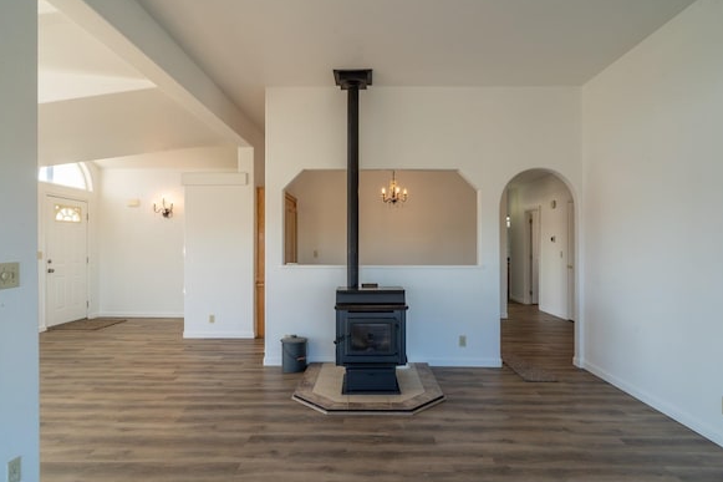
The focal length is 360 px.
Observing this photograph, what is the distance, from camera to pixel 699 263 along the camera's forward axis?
2.51 meters

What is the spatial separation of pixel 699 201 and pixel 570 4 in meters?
1.65

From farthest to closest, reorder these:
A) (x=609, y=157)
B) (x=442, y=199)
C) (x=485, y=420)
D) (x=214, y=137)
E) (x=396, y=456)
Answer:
(x=442, y=199), (x=214, y=137), (x=609, y=157), (x=485, y=420), (x=396, y=456)

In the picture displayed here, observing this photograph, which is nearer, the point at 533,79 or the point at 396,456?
the point at 396,456

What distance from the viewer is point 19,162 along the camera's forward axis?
1.69 metres

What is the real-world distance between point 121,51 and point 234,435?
2850 millimetres

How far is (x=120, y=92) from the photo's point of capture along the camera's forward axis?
3.53 m

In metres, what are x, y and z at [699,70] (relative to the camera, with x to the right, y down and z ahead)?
(2.38, -1.20, 2.56)

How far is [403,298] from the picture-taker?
3211 mm

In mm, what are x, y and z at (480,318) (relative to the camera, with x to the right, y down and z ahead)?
(1312, 851, 3930)

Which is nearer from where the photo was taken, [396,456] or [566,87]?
[396,456]

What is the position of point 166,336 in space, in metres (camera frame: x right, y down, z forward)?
(-2.81, 1.39, 5.18)

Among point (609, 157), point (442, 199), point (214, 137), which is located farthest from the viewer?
point (442, 199)

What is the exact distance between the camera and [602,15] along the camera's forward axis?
270 centimetres

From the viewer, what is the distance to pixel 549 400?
304cm

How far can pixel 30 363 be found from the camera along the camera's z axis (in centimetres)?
172

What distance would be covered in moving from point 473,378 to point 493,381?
19 centimetres

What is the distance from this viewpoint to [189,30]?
2.92 metres

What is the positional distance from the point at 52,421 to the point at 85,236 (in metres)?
4.78

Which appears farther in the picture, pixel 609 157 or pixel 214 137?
pixel 214 137

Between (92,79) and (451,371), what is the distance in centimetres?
454

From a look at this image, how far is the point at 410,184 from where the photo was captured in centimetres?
635

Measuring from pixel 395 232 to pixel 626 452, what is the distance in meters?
4.48
